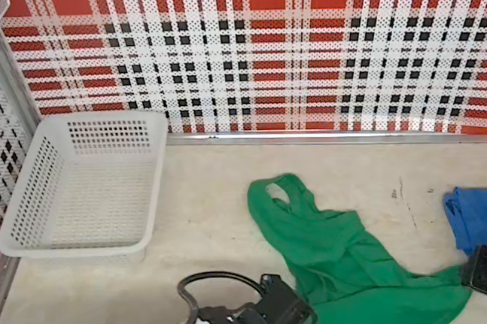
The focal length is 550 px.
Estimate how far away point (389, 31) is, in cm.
108.4
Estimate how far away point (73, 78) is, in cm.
115.5
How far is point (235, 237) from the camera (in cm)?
107.1
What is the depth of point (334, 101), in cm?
123.7
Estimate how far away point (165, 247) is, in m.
1.06
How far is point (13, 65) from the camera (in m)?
1.10
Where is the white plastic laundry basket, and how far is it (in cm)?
(87, 185), 115.2 cm
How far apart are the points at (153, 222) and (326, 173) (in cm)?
38.6
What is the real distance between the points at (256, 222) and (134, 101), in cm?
40.3
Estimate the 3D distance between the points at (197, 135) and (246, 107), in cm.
14.1
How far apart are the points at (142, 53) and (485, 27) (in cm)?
68.3
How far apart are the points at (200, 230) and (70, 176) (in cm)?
31.5
